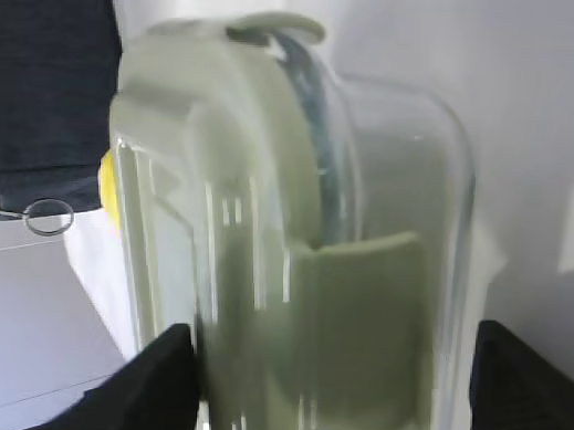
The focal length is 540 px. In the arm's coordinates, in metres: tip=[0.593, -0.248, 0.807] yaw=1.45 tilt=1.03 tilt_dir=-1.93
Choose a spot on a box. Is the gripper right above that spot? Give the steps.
Box: pixel (302, 331)
Going straight down, the gripper lands at: (333, 359)
Offset right in the picture ≈ 0.022 m, after correcting for the viewing angle (in raw pixels, the point is left of the landing spot)
Offset up in the picture ≈ 0.019 m
Picture right, in the arm's axes = (cos(yaw), sin(yaw)) = (cos(1.45), sin(1.45)) = (0.121, 0.993)
Picture up, in the arm's axes = (-sin(yaw), cos(yaw)) = (-0.993, 0.121)
Move = offset right * picture right + offset up * picture up = 0.022 * (0.121, 0.993) + 0.019 * (-0.993, 0.121) = (-0.016, 0.024) m
Goal = tip + move = (0.593, -0.248) + (-0.016, 0.024) = (0.577, -0.224) m
Length of the move = sqrt((-0.016)^2 + 0.024^2) = 0.029 m
Lined up (within 0.02 m)? 0.029 >= 0.02, so no
